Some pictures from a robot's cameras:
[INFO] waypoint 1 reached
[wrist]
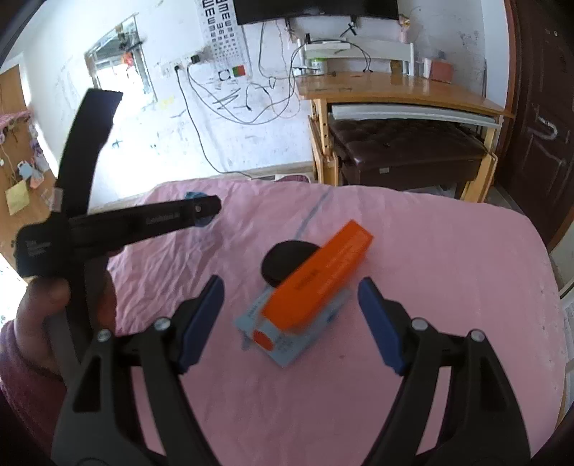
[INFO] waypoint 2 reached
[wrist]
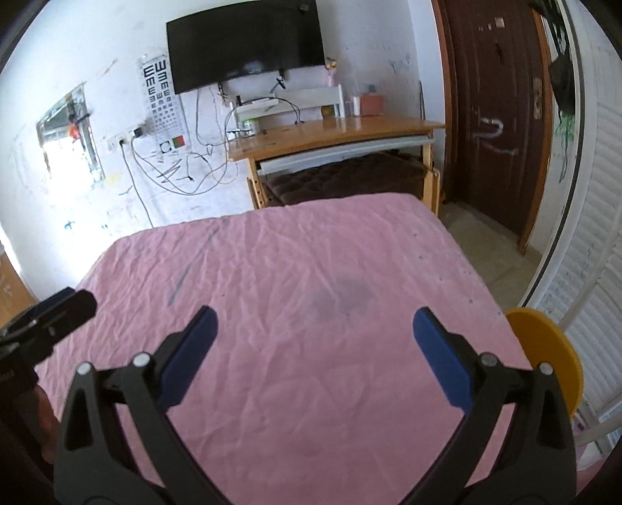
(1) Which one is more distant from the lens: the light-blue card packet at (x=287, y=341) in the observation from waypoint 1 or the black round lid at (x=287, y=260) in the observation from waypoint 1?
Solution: black round lid
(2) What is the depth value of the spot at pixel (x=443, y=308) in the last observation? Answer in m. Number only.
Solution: 0.171
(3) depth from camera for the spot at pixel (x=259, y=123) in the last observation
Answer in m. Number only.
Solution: 1.368
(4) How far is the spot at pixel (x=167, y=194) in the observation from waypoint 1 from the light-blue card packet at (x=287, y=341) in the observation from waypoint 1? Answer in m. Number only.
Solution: 0.260
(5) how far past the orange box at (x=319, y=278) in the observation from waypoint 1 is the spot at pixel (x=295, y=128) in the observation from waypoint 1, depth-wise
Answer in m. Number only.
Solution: 1.263
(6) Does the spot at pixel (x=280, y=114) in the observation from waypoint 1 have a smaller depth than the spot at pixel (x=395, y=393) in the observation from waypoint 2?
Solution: no
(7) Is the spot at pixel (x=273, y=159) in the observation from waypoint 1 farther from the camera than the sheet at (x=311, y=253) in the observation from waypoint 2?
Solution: yes
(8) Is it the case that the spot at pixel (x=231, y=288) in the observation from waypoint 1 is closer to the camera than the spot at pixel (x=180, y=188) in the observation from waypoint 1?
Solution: yes
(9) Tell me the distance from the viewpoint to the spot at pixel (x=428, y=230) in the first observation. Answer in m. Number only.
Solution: 0.182
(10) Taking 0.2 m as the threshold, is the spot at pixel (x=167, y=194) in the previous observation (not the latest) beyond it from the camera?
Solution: yes
